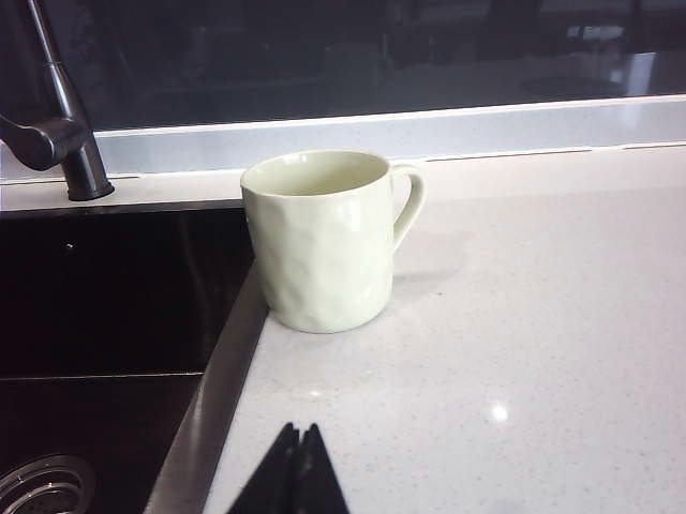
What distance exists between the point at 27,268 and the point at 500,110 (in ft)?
1.754

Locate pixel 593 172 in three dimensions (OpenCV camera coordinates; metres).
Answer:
(0.258, -0.087, 0.517)

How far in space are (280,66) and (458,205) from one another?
0.890ft

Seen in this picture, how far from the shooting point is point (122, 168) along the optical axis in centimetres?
60.8

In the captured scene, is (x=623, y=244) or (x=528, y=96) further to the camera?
(x=528, y=96)

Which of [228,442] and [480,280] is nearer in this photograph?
[228,442]

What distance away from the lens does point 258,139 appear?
0.580 metres

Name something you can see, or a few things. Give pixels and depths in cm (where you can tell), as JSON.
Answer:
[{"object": "drain", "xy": [38, 482]}, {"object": "mug", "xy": [322, 238], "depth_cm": 26.2}]

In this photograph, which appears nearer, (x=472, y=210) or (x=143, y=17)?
(x=472, y=210)

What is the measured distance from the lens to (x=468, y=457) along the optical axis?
8.28 inches

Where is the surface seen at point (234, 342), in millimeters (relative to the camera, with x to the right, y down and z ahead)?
(-69, 52, 293)

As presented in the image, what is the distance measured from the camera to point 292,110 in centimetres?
58.8

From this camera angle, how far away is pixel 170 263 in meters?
0.477

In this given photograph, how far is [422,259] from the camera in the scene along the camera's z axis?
0.371 m

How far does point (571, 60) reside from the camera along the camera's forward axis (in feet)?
1.826

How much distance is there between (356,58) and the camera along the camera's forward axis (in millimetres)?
561

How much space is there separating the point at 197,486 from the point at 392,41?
0.497 metres

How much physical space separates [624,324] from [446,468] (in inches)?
5.93
